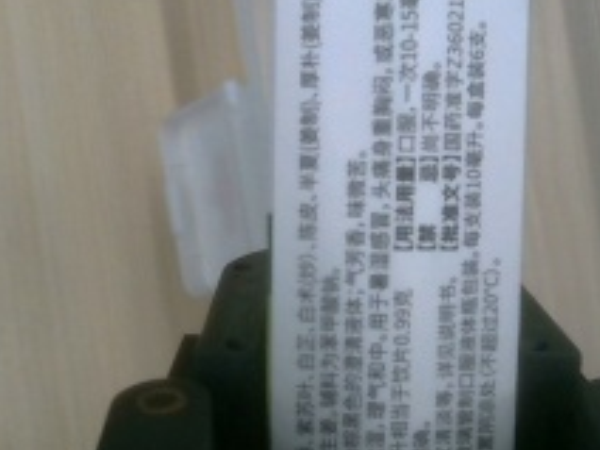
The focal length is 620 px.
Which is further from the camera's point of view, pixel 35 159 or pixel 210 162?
pixel 35 159

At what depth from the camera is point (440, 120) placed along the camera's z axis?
6.8 centimetres

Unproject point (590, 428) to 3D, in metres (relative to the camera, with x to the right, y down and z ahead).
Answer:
(0.032, 0.022, 0.066)

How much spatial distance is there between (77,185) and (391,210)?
0.245 metres

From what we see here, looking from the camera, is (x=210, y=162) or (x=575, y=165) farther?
(x=575, y=165)

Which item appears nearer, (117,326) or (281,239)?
(281,239)

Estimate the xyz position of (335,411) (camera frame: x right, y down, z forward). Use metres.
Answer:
(0.004, 0.021, 0.069)

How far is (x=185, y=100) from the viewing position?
289mm

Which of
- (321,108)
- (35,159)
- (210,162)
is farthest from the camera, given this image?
(35,159)

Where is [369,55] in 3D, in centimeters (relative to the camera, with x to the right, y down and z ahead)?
(0.7, -1.8, 6.7)

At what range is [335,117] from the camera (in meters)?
0.067

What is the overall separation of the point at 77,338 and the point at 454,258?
0.251 meters

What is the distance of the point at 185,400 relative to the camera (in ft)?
0.233

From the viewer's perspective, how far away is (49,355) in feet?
0.925

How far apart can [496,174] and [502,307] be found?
1.5cm

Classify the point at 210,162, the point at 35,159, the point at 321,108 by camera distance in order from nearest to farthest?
the point at 321,108, the point at 210,162, the point at 35,159

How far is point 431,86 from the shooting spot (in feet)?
0.221

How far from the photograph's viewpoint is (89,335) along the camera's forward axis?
284 mm

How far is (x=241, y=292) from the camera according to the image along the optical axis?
0.096 m

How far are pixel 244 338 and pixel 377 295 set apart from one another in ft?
0.069

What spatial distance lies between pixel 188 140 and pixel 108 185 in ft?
0.248

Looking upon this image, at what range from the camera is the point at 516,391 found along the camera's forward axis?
7.1 centimetres

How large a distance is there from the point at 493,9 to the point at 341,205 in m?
0.027
